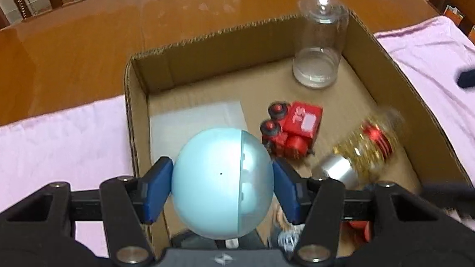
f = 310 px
What would you say the width of the pale blue ball at pixel [223, 170] is in cm? Just the number. -> 4.6
How far off is the cardboard box at pixel [243, 63] from whoever took this picture in cm? Just the number. -> 34.8
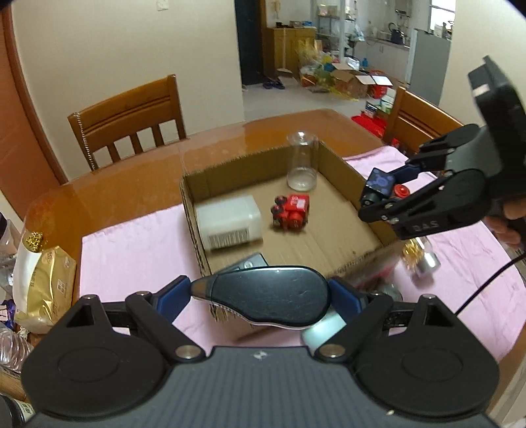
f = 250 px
What would you say the width of the red toy at pixel [289, 211] is in cm? Just the number. -> 5.1
How far off is the pink cloth at pixel [141, 253] from whoever took this picture in cm? Just the number. -> 34.9
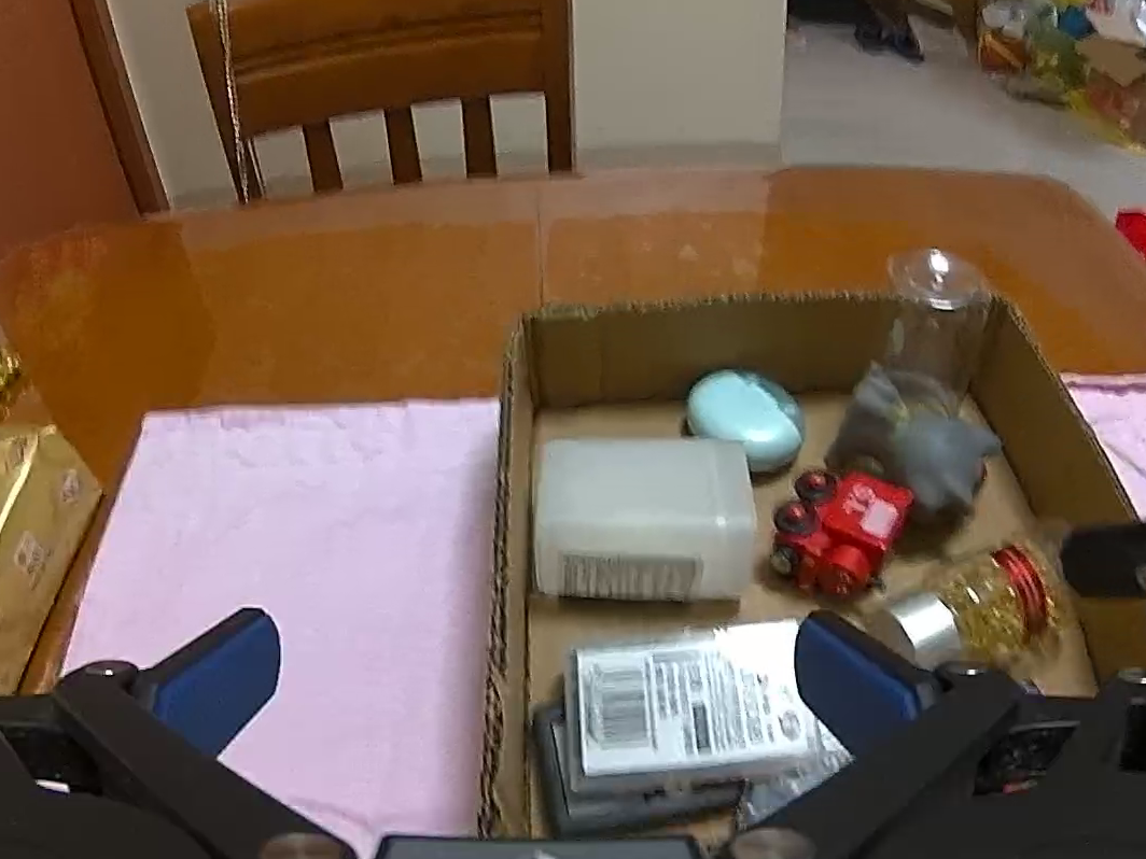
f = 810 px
What would you say the width of the white plastic container at pixel [632, 518] is in cm? Just the number. -> 8.1
How far off is the grey toy animal at pixel [920, 449] from whoever took this picture in cm? Just the number. -> 31.2
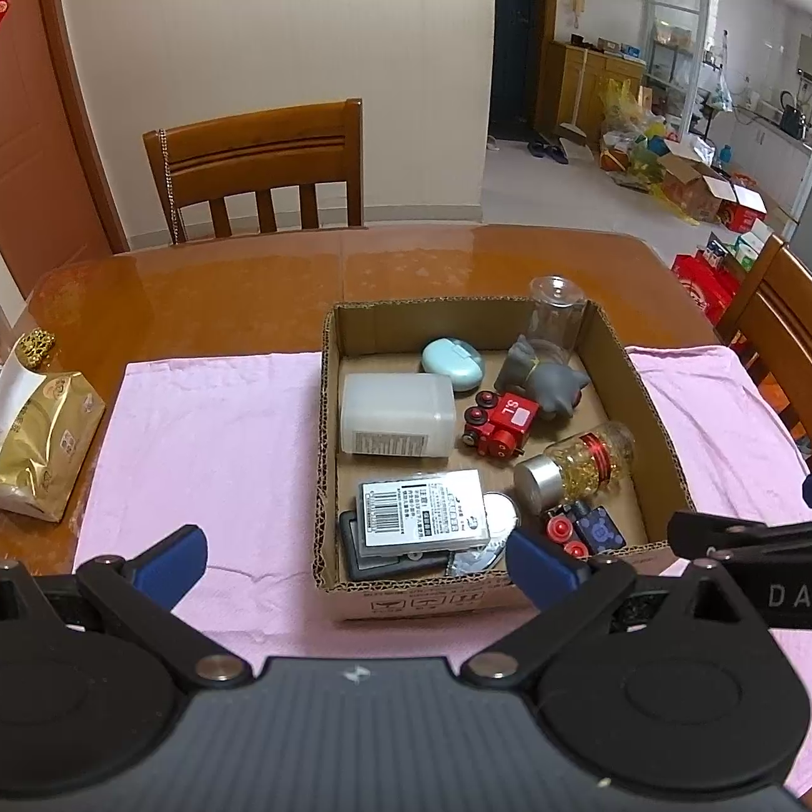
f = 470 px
How far off is the grey toy animal at pixel [550, 385] from whoever took this picture in cm? Just the number. -> 34.7
